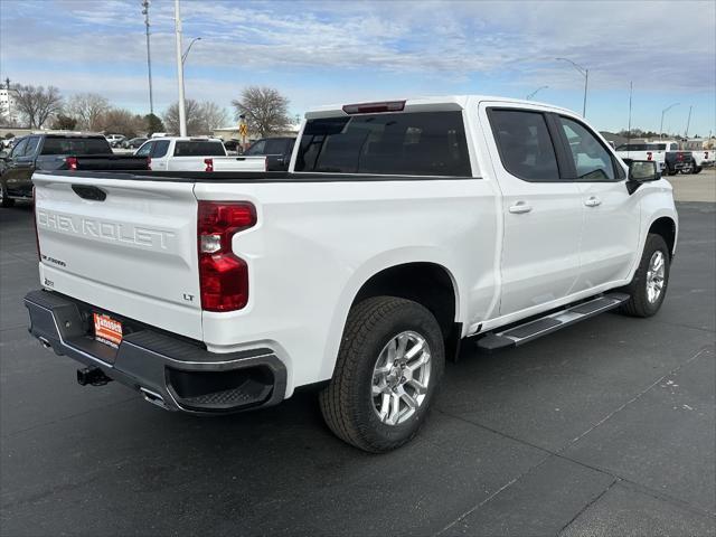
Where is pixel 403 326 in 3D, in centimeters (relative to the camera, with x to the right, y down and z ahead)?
(24, 31, 340)

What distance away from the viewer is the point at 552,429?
385 cm

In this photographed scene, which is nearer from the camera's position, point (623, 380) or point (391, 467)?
point (391, 467)

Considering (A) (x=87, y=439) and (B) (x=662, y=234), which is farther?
(B) (x=662, y=234)

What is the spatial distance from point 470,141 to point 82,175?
229 centimetres

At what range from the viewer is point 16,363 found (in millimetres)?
5031

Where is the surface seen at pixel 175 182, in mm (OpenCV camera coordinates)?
(-783, -367, 2734)

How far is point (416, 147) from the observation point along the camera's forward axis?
435 centimetres

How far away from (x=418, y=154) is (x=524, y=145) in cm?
76

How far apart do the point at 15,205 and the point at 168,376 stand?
57.9 ft

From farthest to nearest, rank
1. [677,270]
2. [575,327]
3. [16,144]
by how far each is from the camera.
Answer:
1. [16,144]
2. [677,270]
3. [575,327]

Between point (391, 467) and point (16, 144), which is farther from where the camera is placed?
point (16, 144)

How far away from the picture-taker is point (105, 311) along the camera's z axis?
10.7 ft

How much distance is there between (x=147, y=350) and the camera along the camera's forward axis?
279 centimetres

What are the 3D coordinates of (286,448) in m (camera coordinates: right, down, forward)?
(-0.40, 1.02, 3.63)

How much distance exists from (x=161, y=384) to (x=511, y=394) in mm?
2559

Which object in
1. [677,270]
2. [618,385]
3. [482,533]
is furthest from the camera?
[677,270]

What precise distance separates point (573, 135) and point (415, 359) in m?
2.50

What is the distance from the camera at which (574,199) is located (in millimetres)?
4664

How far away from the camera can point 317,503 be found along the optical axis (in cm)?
306

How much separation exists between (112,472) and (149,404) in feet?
2.99

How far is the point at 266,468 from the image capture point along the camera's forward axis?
135 inches

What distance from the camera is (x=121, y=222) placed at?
2996 mm
